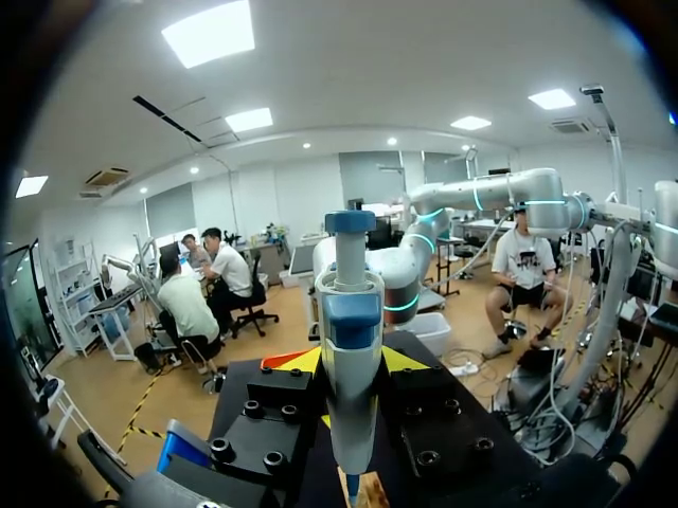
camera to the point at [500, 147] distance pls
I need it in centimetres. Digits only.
421.2
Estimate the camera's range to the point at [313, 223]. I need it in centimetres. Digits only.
524.9
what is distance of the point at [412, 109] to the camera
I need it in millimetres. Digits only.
2759
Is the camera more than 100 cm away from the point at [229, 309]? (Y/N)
Y.
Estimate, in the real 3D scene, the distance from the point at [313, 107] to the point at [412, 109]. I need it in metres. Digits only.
1.516
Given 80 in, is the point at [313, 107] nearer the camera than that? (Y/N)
N.
